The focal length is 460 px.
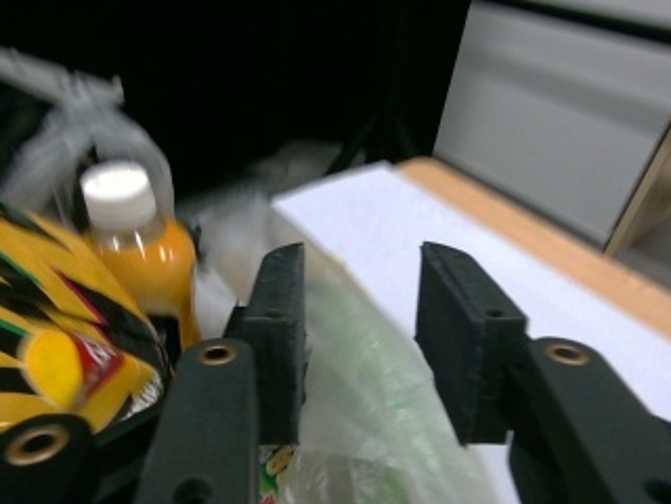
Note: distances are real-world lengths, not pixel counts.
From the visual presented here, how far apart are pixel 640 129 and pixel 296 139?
99.9 cm

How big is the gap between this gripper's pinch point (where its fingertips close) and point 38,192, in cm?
21.3

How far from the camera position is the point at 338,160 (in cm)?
154.0

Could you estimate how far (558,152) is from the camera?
4.594 feet

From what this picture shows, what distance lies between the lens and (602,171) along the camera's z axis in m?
1.324

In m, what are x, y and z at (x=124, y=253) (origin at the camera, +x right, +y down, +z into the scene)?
(-0.102, 0.000, 0.217)

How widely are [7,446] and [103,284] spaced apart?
0.137 metres

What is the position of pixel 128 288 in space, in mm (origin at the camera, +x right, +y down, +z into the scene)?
(-101, 18, 219)

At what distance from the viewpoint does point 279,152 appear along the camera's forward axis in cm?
154.3

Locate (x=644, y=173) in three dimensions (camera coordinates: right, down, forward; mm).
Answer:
(848, -216, 1262)

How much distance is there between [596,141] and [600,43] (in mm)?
260

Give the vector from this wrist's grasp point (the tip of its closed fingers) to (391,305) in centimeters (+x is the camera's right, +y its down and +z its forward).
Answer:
(4.1, 3.7, 27.8)

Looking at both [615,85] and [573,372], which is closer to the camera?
[573,372]

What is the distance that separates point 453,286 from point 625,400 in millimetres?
34

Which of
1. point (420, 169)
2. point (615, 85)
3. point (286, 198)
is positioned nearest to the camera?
point (286, 198)

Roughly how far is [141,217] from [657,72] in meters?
1.349

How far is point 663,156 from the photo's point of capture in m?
1.223

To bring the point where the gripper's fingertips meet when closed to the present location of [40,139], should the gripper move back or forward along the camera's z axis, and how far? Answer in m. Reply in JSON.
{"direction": "forward", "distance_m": 0.128}

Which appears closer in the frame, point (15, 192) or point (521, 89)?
point (15, 192)

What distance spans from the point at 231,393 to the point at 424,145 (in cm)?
154.4

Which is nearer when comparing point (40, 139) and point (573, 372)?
point (573, 372)

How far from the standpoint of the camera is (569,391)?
0.061 m

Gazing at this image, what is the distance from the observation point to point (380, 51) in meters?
1.434

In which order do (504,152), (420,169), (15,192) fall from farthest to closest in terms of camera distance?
(504,152)
(420,169)
(15,192)

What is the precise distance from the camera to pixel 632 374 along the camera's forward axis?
0.348 m

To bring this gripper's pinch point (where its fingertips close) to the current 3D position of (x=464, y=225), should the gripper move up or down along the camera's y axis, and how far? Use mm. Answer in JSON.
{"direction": "up", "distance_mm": 37}

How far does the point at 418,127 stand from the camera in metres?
1.511
